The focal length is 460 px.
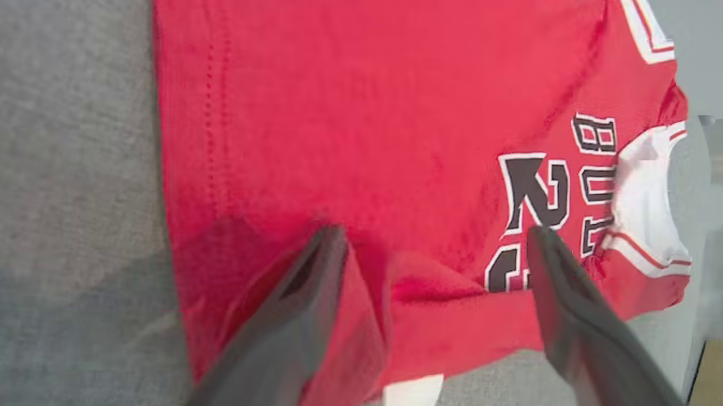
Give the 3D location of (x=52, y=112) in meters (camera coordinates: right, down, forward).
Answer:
(-0.070, -0.021, 0.112)

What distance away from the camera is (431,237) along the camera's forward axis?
0.19 m

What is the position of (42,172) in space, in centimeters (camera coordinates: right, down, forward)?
(-7.2, -0.7, 11.2)

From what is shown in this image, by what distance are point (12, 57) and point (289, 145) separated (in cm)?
6.8

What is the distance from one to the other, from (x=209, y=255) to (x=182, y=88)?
4.6 cm

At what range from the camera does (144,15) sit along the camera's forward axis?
0.397 feet

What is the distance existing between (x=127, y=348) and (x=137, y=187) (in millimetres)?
42

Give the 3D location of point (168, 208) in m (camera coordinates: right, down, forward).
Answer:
(-0.050, 0.002, 0.127)

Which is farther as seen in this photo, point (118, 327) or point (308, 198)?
point (308, 198)

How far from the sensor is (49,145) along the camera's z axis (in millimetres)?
112

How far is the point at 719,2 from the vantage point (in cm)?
68.7

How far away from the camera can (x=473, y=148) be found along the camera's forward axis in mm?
202

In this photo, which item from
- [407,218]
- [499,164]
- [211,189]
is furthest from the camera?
[499,164]

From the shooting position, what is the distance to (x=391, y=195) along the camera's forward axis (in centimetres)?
17.4

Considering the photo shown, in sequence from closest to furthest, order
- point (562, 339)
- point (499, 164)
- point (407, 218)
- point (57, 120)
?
point (562, 339) < point (57, 120) < point (407, 218) < point (499, 164)

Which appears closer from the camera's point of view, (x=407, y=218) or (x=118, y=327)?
(x=118, y=327)

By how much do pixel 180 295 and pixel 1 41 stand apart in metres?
0.07

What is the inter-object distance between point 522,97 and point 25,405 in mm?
219

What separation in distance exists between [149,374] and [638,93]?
36.1cm

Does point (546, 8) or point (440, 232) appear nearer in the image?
point (440, 232)

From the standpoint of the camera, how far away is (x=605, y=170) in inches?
11.48

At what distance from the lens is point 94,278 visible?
120mm

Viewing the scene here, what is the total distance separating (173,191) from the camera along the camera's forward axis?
126 millimetres
